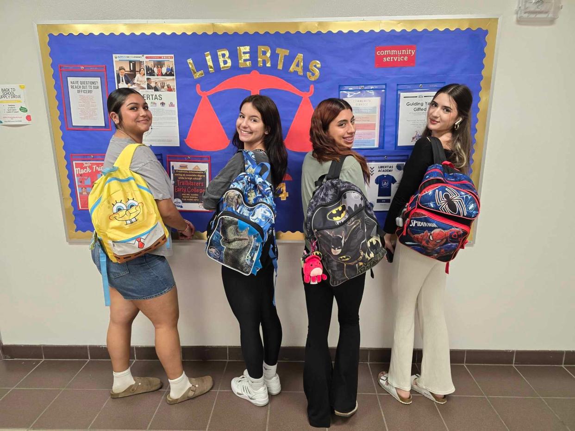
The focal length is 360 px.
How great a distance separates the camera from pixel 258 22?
1806 mm

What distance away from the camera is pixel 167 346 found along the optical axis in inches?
72.1

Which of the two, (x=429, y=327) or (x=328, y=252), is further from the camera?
(x=429, y=327)

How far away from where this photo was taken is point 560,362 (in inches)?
86.7

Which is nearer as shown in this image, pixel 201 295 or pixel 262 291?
pixel 262 291

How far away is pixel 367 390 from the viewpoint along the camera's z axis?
78.9 inches

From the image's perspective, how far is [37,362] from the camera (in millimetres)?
2262

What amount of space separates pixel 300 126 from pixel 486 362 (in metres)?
1.82

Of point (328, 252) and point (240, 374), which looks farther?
point (240, 374)

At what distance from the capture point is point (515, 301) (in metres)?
2.14

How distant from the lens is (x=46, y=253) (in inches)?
84.7

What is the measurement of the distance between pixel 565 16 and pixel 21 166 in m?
2.97

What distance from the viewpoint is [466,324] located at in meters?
2.18

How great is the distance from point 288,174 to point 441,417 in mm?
1471

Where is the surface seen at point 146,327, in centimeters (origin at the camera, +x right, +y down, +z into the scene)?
(-87, 69, 224)

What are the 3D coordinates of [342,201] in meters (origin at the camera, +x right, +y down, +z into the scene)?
(0.23, -0.06, 1.49)

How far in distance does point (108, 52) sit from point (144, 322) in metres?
1.55

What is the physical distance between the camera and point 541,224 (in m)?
2.03

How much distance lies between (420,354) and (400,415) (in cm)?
49

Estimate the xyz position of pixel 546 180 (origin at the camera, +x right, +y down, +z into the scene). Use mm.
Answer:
(1423, -192, 1978)

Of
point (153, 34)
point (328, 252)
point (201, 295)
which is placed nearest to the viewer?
point (328, 252)

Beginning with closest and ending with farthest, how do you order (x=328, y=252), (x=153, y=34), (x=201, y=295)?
(x=328, y=252) < (x=153, y=34) < (x=201, y=295)

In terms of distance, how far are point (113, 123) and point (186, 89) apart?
44cm
